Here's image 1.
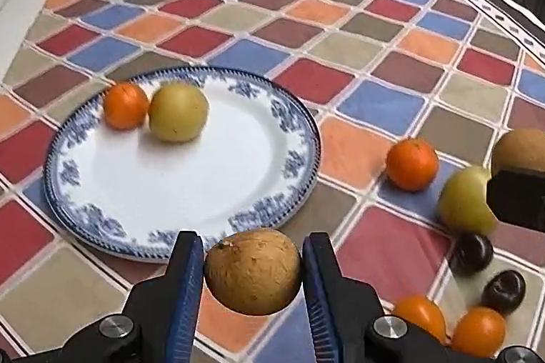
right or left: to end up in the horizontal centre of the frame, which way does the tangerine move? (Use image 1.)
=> left
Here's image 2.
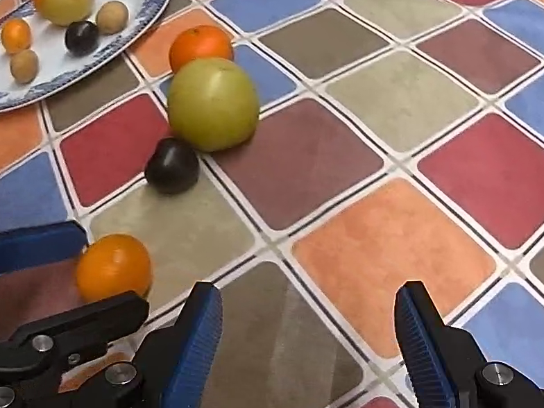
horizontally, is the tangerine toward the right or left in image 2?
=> left
